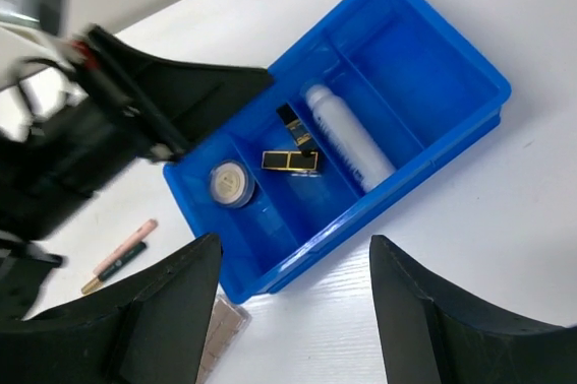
Would you need to slide right to line up with the blue plastic tray located at (425,94)? True or false? Answer: True
Could you tell me how far to the left or right the round compact located at (231,181) is from the fingers in mm? No need to be exact. Answer in a sentence. Answer: To be in line with the round compact located at (231,181), the fingertips should slide 95 mm to the left.
